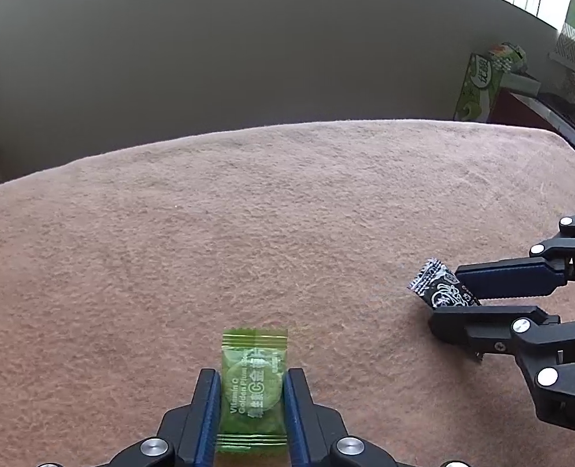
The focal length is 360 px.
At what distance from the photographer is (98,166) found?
22.6cm

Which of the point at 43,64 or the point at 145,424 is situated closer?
the point at 145,424

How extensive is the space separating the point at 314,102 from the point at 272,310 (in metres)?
0.667

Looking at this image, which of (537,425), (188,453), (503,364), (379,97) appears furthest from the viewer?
(379,97)

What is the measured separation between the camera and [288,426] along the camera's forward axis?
9.4 cm

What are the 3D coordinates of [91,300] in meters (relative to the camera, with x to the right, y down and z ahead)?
(-0.092, 0.029, 0.146)

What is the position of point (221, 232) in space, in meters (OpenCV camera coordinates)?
(-0.034, -0.001, 0.185)

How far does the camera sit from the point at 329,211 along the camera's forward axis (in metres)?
0.204

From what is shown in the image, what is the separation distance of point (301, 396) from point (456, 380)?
0.079 meters

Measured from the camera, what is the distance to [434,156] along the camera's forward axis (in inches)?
10.56

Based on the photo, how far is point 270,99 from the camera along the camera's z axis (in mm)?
696

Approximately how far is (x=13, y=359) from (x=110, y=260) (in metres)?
0.071

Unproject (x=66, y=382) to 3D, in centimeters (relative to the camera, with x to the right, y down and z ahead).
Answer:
(-9.0, 5.9, 11.5)

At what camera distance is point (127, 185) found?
0.211 meters

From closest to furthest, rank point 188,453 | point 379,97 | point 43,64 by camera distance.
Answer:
point 188,453, point 43,64, point 379,97

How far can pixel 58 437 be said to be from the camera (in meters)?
0.098

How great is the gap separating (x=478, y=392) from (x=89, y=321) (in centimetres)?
17.6

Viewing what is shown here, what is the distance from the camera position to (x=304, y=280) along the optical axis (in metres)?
0.166

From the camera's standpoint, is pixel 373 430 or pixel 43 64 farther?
pixel 43 64

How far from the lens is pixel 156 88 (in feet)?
1.950

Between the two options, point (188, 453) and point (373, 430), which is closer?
point (188, 453)

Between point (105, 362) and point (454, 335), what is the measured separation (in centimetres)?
15.0

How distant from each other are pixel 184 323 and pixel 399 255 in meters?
0.115
